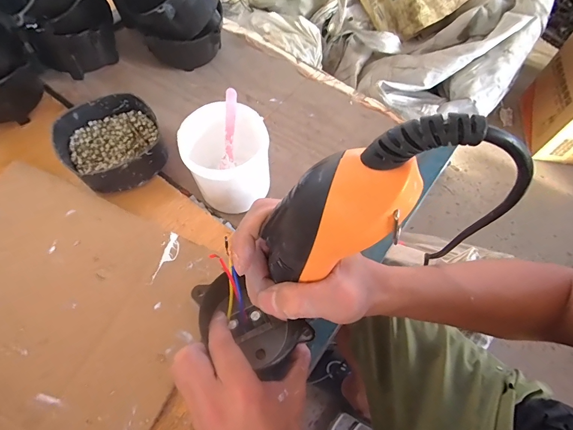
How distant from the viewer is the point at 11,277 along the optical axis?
374 millimetres

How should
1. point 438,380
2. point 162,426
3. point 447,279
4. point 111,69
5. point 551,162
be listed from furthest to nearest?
1. point 551,162
2. point 111,69
3. point 438,380
4. point 162,426
5. point 447,279

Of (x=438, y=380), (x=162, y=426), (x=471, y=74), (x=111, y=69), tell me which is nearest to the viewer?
(x=162, y=426)

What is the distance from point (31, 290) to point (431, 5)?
5.118 ft

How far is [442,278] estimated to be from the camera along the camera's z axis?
28.0 centimetres

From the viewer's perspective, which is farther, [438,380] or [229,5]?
[229,5]

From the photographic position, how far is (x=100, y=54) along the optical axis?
497 millimetres

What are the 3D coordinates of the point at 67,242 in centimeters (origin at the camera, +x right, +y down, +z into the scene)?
(-25.7, 3.2, 39.4)

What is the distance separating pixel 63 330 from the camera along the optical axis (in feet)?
1.14

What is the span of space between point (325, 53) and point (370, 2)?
10.28 inches

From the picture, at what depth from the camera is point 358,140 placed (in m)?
0.48

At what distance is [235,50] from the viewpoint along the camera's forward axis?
0.58 metres

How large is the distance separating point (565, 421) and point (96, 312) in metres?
0.60

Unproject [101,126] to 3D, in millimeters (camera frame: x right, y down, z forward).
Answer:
(-253, -121, 459)

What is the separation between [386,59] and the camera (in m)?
1.30

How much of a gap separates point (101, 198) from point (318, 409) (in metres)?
0.92

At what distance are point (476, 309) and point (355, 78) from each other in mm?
1191

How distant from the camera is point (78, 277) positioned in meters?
0.37

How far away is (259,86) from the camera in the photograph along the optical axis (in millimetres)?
525

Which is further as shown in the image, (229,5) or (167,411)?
(229,5)

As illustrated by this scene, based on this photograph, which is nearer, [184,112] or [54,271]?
[54,271]

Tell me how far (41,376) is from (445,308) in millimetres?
395

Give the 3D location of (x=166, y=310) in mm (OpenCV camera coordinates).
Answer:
(-129, 103, 359)
